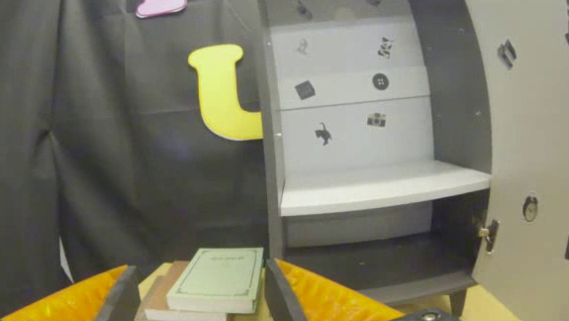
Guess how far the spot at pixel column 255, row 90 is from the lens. Looks like 95.0 cm.
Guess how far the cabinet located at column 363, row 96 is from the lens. Looks like 76.7 cm.
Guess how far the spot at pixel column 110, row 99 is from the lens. Looks like 92.8 cm.
